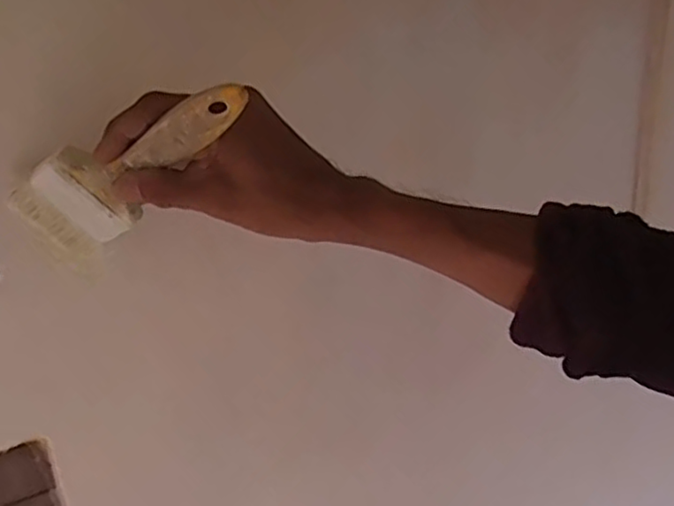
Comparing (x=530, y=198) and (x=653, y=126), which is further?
(x=653, y=126)

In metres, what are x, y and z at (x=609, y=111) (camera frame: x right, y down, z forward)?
(0.298, -0.154, 0.704)

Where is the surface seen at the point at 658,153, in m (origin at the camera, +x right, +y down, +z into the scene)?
(0.586, -0.181, 1.176)

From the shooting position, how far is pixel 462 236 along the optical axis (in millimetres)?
342

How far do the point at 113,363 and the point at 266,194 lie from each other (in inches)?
8.41

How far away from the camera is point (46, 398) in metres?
0.462

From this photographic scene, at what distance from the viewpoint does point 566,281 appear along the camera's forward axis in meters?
0.330

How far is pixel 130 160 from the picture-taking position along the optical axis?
35.4 cm

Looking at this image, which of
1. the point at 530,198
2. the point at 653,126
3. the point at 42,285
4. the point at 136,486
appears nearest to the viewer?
the point at 42,285

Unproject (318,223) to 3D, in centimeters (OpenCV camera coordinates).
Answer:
(-1.0, -1.6, 35.8)

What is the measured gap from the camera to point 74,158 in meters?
0.371

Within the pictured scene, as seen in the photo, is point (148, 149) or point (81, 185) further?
point (81, 185)

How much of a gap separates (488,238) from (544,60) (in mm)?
427

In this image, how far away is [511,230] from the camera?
1.140ft

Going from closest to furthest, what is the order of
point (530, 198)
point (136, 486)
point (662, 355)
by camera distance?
point (662, 355), point (136, 486), point (530, 198)

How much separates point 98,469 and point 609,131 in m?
0.619

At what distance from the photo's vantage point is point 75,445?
0.486 m

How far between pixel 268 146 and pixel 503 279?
14.7 centimetres

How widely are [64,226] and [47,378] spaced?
0.118m

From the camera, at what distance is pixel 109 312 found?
1.509 feet

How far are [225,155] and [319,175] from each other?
52 mm

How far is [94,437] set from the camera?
490 mm
